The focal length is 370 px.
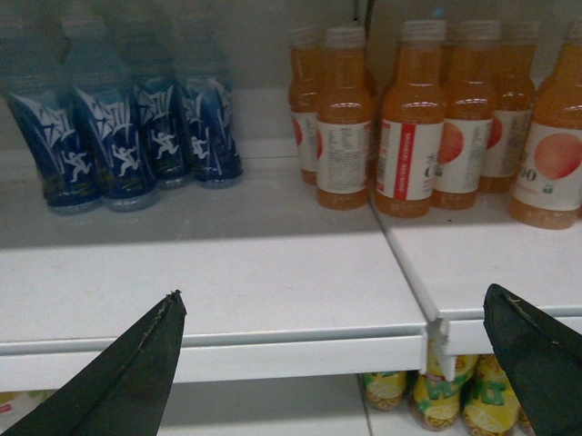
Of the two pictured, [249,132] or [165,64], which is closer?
[165,64]

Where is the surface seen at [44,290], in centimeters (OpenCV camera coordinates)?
(-22.8, 5.7, 32.4)

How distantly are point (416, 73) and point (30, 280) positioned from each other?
1.368 ft

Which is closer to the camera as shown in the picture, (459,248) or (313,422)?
(459,248)

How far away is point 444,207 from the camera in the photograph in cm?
42.7

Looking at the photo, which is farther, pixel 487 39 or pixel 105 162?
pixel 105 162

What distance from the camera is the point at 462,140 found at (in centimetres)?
38.6

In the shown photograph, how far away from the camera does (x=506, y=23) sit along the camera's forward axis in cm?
40.4

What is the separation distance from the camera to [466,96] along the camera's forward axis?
0.375 m

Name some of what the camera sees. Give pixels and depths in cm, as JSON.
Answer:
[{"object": "white shelf", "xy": [228, 273], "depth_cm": 33.9}]

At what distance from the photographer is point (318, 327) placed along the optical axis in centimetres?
27.4

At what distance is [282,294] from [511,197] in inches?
12.73

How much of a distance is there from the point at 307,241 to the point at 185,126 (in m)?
0.247

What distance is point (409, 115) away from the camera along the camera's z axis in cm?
36.1

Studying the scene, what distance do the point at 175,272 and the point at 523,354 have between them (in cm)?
30.7

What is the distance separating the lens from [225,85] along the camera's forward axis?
453 mm

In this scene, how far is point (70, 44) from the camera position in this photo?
399mm

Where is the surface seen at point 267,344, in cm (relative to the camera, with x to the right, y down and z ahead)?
(-2.3, 8.7, 27.0)
